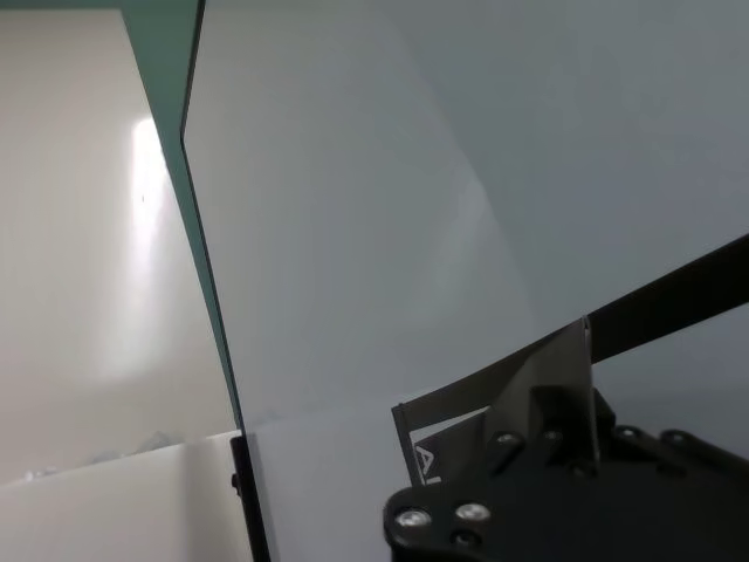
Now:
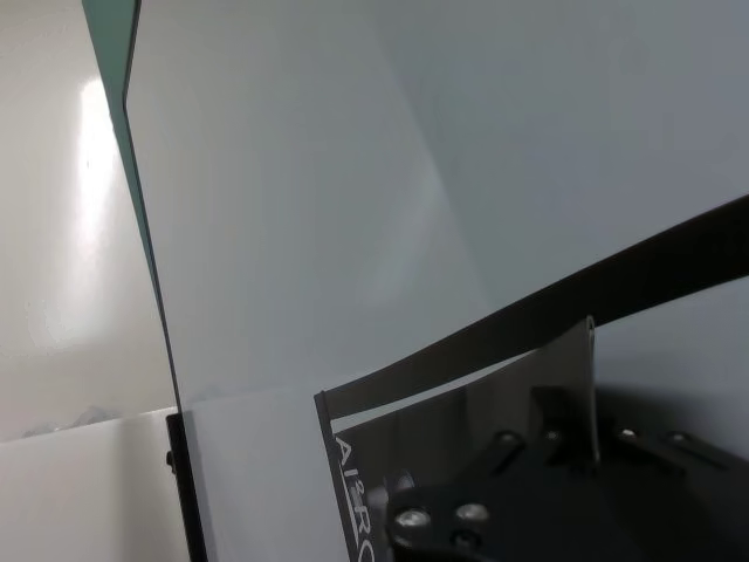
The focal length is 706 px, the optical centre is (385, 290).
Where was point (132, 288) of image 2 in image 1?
[188, 316]
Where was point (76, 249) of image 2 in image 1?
[134, 280]
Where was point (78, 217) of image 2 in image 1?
[135, 249]
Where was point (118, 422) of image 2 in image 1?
[182, 446]
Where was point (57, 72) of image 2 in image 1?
[109, 111]
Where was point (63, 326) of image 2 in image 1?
[124, 354]
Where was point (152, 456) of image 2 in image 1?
[216, 478]
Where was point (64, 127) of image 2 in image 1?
[118, 163]
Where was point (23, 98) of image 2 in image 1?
[79, 138]
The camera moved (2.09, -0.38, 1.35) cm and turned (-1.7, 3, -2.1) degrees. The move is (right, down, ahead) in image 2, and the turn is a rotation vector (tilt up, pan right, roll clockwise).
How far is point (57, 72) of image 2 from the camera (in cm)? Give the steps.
In image 1: (109, 111)
Lens distortion: small
With the camera's turn undone = (109, 111) rotated by (1.7, -3, 2.1) degrees = (70, 73)
Shift in x = 70 - 57 = 13 px
Pixels from centre = 70 - 385 = -315 px
Depth = (focal length * move right - pixels from centre * move ahead) / shift = (706 * 2.09 - (-315) * 1.35) / 13 = (1475.54 - (-425.25)) / 13 = 1900.79 / 13 = 146.2 cm
